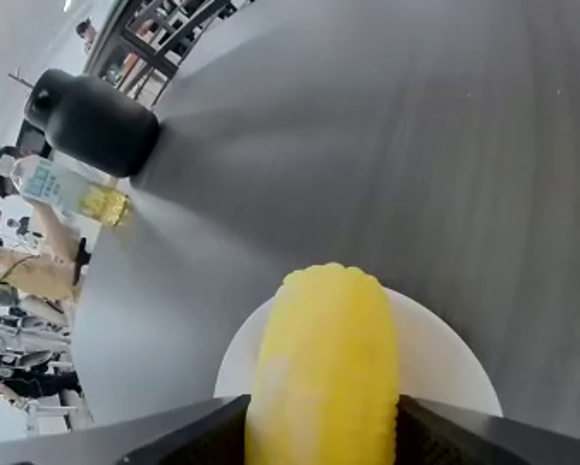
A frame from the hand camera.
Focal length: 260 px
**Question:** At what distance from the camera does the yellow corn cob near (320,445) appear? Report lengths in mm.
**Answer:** 57 mm

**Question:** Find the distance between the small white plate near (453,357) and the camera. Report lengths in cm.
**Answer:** 8.2 cm

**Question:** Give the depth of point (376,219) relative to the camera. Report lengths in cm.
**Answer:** 13.0 cm

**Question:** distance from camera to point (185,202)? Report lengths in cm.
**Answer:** 26.8 cm

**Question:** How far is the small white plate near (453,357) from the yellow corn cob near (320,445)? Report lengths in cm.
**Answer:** 6.3 cm

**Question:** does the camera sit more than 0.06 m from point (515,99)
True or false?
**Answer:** true

